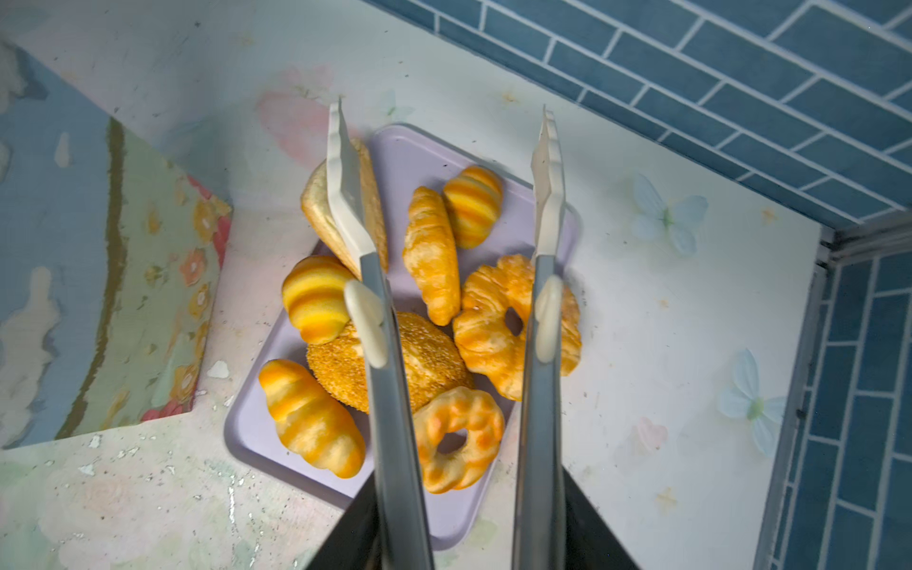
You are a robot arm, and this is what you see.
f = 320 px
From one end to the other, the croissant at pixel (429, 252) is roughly 13.9 cm.
